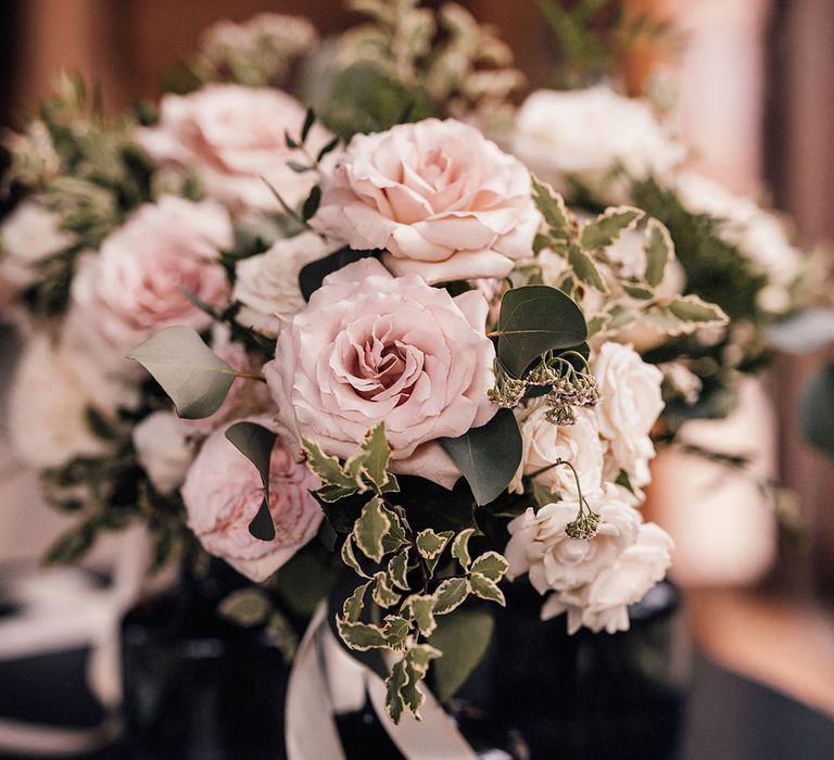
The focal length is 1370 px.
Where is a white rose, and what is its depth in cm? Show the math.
Location: (592, 138)
Opposite edges: (516, 129), (683, 149)
Size in pixels = sqrt((683 - 516)**2 + (149 - 129)**2) = 168 px
Physical size ~ 9.2 cm
Distance from the camera = focal length * physical size / size in pixels = 1370 * 9.2 / 168 = 75.0 cm
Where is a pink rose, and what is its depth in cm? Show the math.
Location: (386, 367)
Opposite edges: (277, 345), (488, 387)
Size in pixels = sqrt((488 - 277)**2 + (387 - 345)**2) = 215 px
Physical size ~ 8.0 cm
Distance from the camera = focal length * physical size / size in pixels = 1370 * 8.0 / 215 = 51.0 cm
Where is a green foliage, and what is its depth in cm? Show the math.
Location: (403, 565)
Opposite edges: (368, 432), (416, 712)
Size in pixels = sqrt((416 - 368)**2 + (712 - 432)**2) = 284 px
Physical size ~ 10.7 cm
Distance from the camera = focal length * physical size / size in pixels = 1370 * 10.7 / 284 = 51.6 cm
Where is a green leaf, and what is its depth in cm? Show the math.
Location: (260, 458)
Opposite edges: (249, 422), (267, 540)
Size in pixels = sqrt((267 - 249)**2 + (540 - 422)**2) = 119 px
Physical size ~ 4.7 cm
Distance from the camera = focal length * physical size / size in pixels = 1370 * 4.7 / 119 = 54.1 cm
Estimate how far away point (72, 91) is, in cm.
78.1
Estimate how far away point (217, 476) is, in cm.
56.9
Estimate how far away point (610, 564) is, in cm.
53.5
